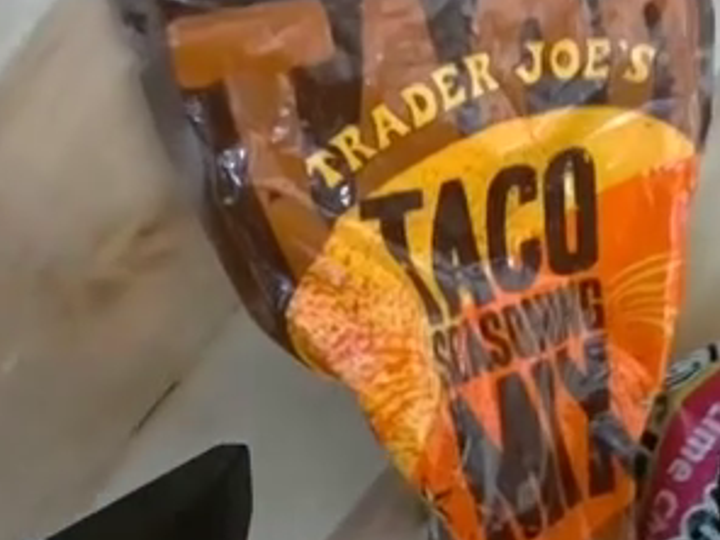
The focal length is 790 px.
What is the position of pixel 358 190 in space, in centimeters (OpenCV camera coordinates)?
(0.0, -0.9, 9.4)

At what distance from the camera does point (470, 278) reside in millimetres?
99

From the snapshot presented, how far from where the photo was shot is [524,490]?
0.102m

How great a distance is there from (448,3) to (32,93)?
0.047 m

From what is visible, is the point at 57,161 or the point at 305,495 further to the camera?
the point at 305,495

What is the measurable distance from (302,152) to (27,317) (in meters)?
0.037

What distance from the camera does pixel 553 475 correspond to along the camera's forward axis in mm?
104

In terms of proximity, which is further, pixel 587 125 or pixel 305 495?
pixel 305 495

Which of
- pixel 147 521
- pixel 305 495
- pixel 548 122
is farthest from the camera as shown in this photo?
pixel 305 495

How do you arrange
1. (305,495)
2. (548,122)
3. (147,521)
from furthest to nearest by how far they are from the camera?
(305,495) > (548,122) > (147,521)

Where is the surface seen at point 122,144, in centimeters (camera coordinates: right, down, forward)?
(-2.6, -1.4, 9.0)

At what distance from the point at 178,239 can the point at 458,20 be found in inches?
1.66

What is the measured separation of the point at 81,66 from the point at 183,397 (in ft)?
0.149

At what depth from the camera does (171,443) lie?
0.111 metres

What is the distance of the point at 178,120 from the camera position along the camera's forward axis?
8.8 centimetres

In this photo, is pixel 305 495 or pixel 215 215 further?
pixel 305 495

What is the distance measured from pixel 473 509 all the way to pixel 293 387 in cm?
3.3

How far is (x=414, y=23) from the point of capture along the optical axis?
9.3cm

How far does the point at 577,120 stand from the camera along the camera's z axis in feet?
0.333

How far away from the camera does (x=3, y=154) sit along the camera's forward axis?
8.4cm

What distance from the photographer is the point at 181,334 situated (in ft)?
0.341

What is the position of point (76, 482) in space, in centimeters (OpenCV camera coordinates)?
(-3.8, 2.9, 10.6)

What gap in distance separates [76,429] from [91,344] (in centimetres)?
1.3
